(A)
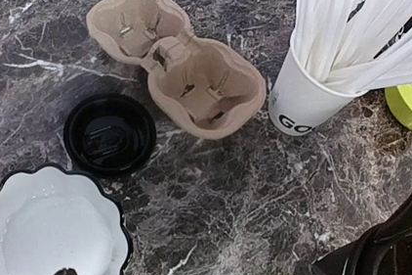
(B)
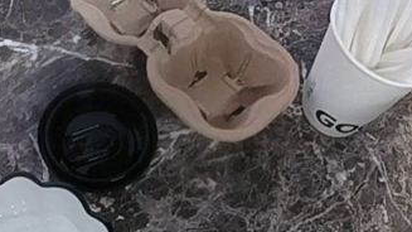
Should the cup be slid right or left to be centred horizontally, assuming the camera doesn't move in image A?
Left.

